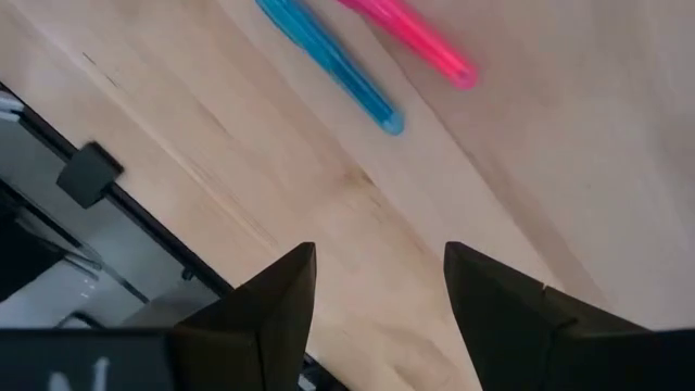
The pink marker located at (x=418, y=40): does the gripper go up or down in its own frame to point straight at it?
up

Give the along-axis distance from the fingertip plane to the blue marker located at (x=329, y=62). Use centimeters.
around 6 centimeters

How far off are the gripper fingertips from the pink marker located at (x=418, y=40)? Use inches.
around 3 inches

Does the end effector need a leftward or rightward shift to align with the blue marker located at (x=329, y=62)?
left

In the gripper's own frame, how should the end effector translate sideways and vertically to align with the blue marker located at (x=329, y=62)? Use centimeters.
left: 2 centimeters and up: 6 centimeters

